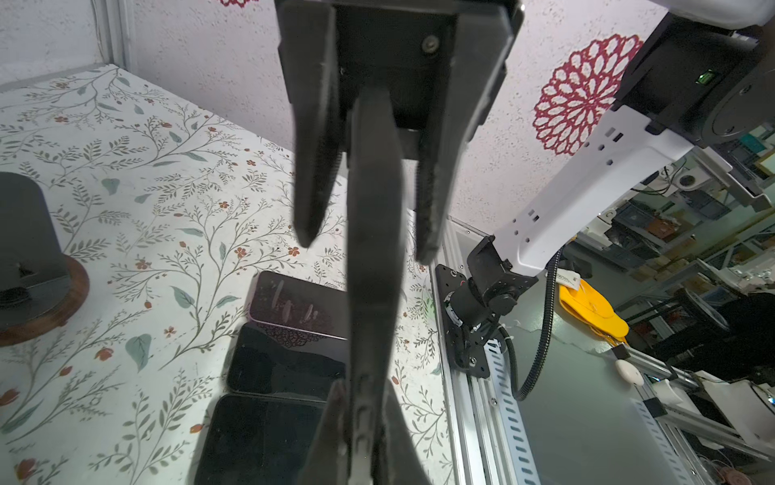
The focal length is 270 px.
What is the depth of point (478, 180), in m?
0.67
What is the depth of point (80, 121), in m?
0.40
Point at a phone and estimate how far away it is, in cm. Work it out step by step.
Position in the image: (292, 351)
Edges: (281, 395), (311, 282)
Size in the image = √((311 − 281)² + (395 − 282)²) = 117 px
Actual size ≈ 13.6 cm
Depth = focal length × actual size / size in the image = 270 × 13.6 / 117 = 31.4 cm
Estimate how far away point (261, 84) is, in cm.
58.5
